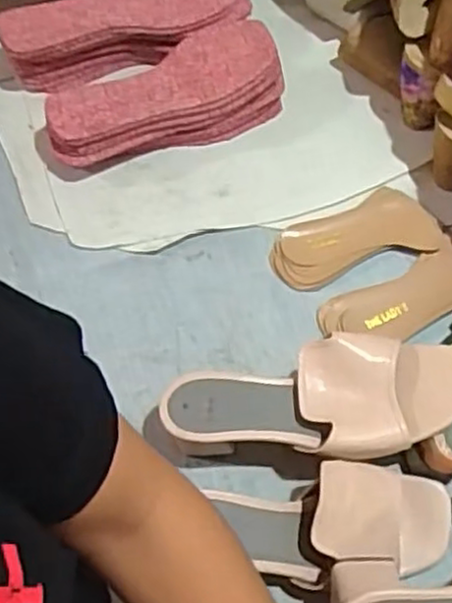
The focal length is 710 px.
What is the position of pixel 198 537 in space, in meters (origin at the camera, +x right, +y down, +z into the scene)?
(-0.013, 0.122, 0.373)

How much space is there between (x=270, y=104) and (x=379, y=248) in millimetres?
193

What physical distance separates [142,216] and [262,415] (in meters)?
0.246

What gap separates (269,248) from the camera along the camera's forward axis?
0.688 metres

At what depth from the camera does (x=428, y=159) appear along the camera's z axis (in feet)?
2.429

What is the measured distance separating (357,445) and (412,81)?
37.2 cm

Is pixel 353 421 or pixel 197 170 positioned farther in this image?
pixel 197 170

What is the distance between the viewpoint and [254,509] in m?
0.543

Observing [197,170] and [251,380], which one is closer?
[251,380]

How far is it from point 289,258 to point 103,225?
0.180 meters

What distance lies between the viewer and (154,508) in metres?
0.358

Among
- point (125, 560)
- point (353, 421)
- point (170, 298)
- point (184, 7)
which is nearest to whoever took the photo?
point (125, 560)

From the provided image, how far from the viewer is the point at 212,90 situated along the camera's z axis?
27.31 inches

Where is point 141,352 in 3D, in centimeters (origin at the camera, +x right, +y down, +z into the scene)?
(-7.5, 4.5, 64.5)

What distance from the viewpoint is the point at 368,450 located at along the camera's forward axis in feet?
1.789

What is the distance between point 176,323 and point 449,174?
0.311 metres

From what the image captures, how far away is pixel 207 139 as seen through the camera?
0.738 m

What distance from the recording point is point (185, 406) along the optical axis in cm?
56.5

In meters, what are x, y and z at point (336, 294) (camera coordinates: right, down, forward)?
(0.107, -0.007, 0.675)

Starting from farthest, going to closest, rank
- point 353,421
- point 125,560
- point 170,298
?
point 170,298, point 353,421, point 125,560

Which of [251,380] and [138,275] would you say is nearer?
[251,380]

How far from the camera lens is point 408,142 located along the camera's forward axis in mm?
751

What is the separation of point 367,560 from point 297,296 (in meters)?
0.251
